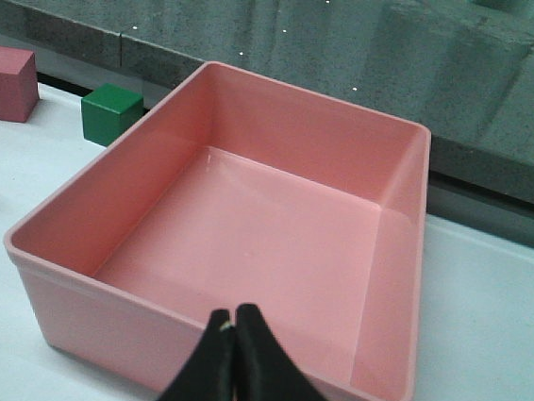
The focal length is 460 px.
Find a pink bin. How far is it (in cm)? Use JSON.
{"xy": [271, 193], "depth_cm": 49.8}
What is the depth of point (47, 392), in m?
0.30
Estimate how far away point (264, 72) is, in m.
0.51
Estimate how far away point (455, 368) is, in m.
0.38
